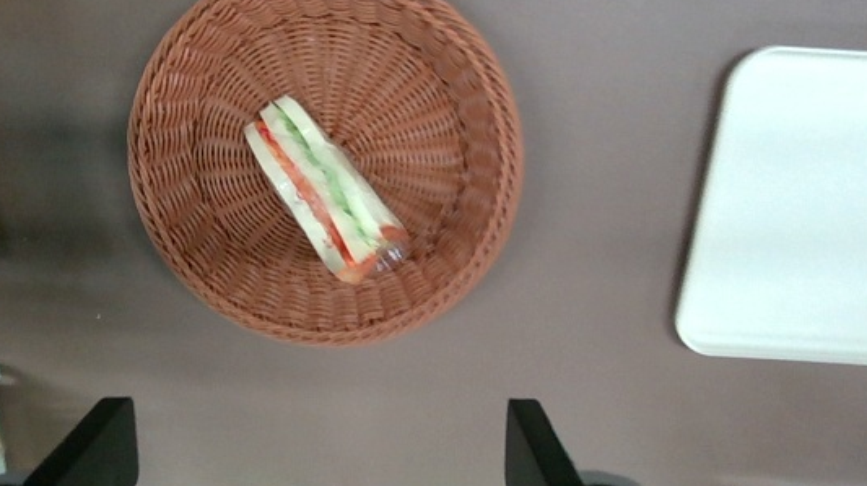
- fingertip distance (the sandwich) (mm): 278
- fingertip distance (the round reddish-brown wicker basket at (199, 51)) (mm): 361
